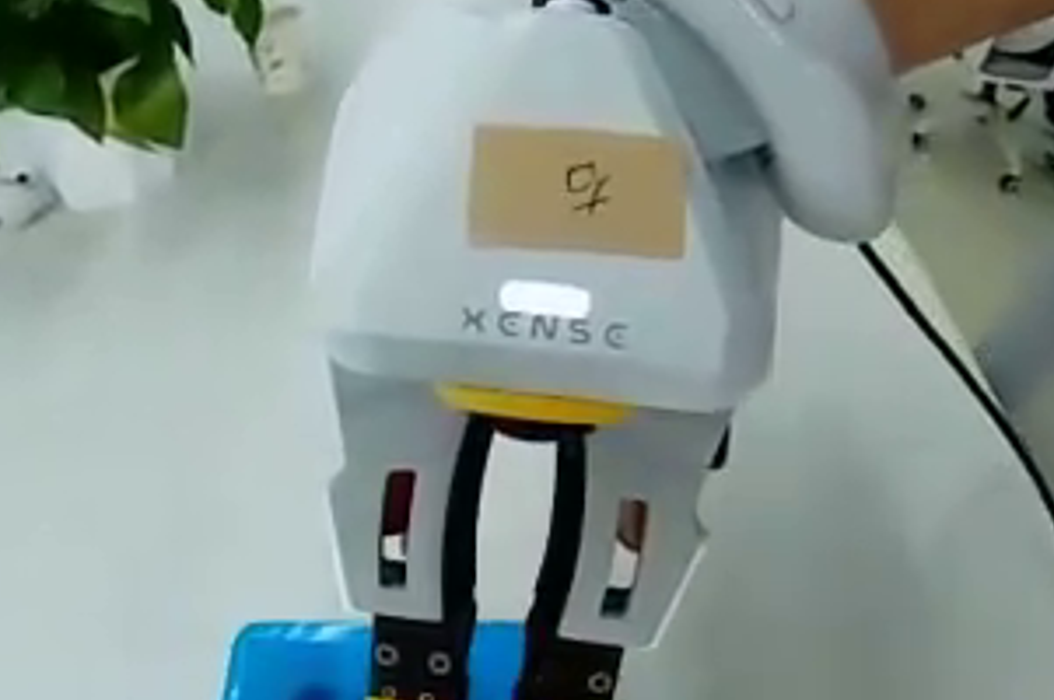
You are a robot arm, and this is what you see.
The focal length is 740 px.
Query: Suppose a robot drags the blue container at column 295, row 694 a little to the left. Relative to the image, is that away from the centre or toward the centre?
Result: away from the centre
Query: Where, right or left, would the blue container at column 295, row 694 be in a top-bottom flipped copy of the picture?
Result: left
